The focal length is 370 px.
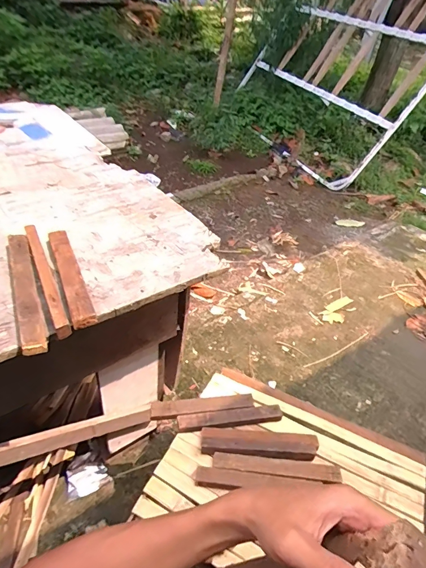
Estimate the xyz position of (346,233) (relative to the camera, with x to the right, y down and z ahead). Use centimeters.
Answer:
(86.4, -32.7, 237.4)

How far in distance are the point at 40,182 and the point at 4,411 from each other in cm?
55.2

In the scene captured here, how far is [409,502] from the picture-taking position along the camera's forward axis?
0.730 m

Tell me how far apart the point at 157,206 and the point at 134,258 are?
0.704ft

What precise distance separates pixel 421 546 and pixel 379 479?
2.155 ft

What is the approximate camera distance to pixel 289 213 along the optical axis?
8.561ft

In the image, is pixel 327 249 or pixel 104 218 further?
pixel 327 249

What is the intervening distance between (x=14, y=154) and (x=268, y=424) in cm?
101.1

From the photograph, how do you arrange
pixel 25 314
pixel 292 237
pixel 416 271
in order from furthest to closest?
pixel 292 237 → pixel 416 271 → pixel 25 314

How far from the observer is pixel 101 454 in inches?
44.41

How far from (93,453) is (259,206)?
1999 mm

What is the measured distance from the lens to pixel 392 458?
32.20 inches

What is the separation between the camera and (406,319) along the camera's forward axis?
1753mm

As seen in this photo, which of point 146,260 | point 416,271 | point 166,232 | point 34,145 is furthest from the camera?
point 416,271

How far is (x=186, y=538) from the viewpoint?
305mm

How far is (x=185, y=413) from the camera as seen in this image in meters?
0.830

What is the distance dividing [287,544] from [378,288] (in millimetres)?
1876

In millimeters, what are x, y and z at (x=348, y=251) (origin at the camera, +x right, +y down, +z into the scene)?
(804, -193, 2182)

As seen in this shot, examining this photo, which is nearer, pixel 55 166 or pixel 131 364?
pixel 131 364

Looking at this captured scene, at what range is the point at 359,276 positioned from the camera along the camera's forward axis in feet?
6.548

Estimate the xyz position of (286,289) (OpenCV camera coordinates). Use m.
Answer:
(0.375, 0.027, 1.867)

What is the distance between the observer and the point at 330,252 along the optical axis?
7.127ft

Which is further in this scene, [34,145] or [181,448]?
[34,145]
